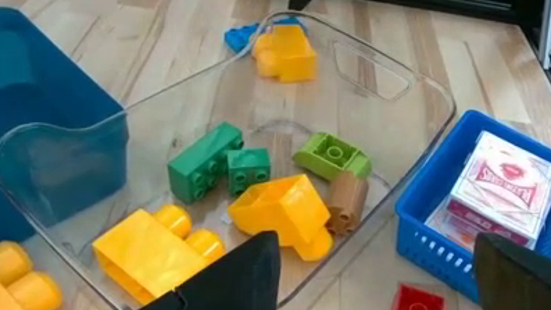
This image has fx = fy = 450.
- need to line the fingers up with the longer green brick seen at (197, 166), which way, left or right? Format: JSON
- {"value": "left"}
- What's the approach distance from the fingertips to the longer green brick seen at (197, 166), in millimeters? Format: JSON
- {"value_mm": 220}
